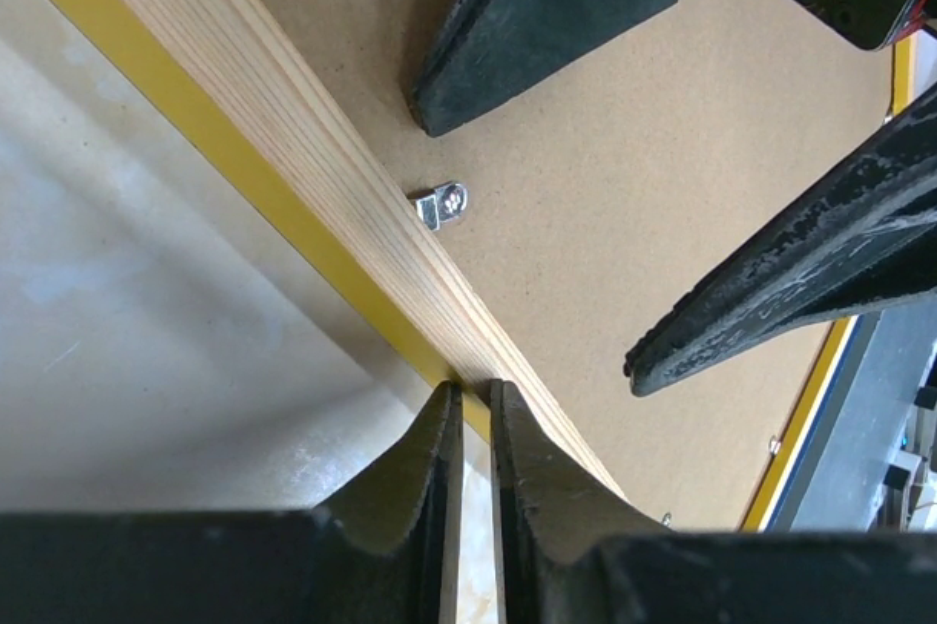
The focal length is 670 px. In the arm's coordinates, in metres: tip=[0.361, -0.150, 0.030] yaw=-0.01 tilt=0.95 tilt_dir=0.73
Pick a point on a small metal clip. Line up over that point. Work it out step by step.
Small metal clip: pixel (439, 203)
Going straight down, the gripper lands at: (475, 397)
Gap right in the picture ≈ -0.005 m
Gap up in the picture ≈ 0.044 m
Picture right, in the arm's axes = (cos(yaw), sin(yaw)) = (cos(-0.01), sin(-0.01)) = (1.000, -0.010)
Picture up, in the arm's axes = (-sin(yaw), cos(yaw)) = (0.010, 1.000)
Move = gap right × picture right + gap up × picture up = -0.005 × (1.000, -0.010) + 0.044 × (0.010, 1.000) = (-0.005, 0.044) m
New position = tip + move = (0.361, -0.150) + (-0.005, 0.044) = (0.356, -0.106) m
Length of the move = √((-0.005)² + 0.044²) = 0.044 m
Lined up already (within 0.02 m)? 0.044 ≥ 0.02, so no
